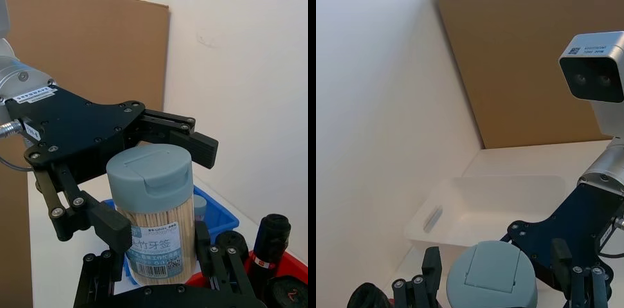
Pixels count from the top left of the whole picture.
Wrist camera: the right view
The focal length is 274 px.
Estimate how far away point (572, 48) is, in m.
0.20
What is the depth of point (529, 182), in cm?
58.0
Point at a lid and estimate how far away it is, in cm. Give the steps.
Position in the image: (492, 277)
Edges: (447, 280), (534, 272)
Apparent size = sqrt((534 - 447)**2 + (280 - 272)**2) = 87 px
True size ~ 5.1 cm
Distance = focal length * true size / apparent size = 274 * 5.1 / 87 = 16.1 cm
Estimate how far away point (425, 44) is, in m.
0.73
